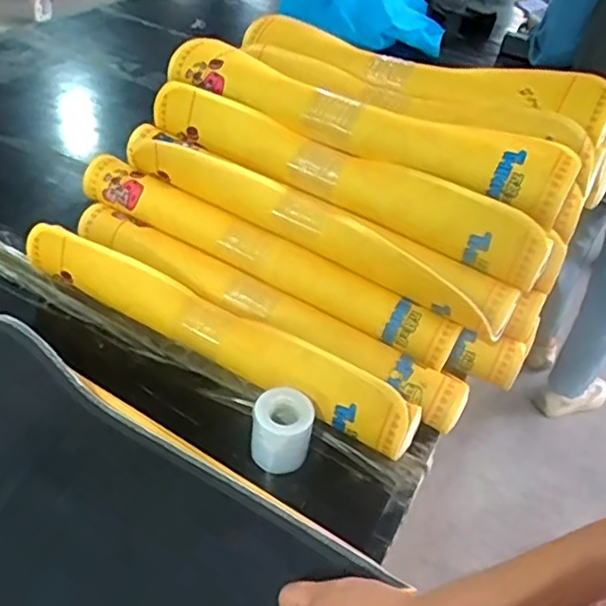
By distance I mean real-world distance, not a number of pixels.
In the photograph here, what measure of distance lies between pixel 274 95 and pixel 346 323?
0.294 metres

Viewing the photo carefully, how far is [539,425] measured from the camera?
75.98 inches

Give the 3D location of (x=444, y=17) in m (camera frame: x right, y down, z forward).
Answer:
(0.442, -0.891, 1.899)

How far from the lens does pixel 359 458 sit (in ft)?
2.095

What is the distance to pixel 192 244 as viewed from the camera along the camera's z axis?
748mm

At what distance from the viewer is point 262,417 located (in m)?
0.585

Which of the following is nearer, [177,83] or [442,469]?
[177,83]

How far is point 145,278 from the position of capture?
0.705 metres

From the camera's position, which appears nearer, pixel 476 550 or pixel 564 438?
pixel 476 550

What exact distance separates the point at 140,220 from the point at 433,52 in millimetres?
1245

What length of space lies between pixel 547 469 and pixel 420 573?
57.4 centimetres

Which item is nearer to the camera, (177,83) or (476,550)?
(177,83)

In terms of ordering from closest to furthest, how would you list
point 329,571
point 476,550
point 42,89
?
point 329,571 < point 42,89 < point 476,550

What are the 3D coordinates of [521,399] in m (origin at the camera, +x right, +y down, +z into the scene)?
(0.699, 0.310, 1.962)

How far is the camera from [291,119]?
2.428 ft

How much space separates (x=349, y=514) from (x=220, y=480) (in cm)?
13.6

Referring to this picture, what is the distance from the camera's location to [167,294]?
70.3cm

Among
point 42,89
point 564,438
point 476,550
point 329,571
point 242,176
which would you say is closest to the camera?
point 329,571

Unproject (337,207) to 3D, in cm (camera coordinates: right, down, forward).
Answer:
(4.0, -11.1, 70.9)

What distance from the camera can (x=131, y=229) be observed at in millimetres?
748

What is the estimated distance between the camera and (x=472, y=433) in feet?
6.070

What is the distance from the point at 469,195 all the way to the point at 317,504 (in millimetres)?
357

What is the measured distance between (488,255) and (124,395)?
1.377ft
